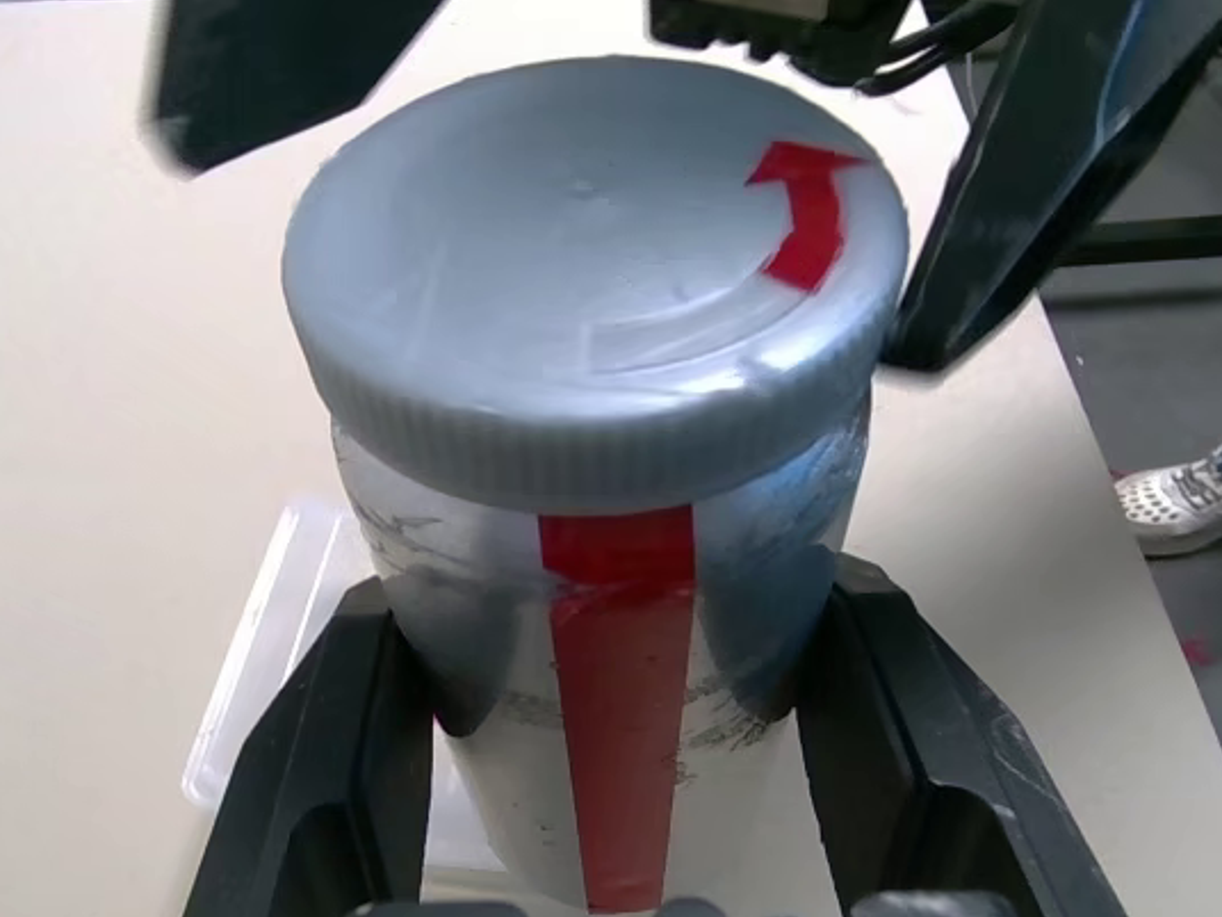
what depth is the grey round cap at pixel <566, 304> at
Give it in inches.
2.6 in.
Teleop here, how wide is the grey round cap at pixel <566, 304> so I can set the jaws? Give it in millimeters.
I'd put it at 48 mm.
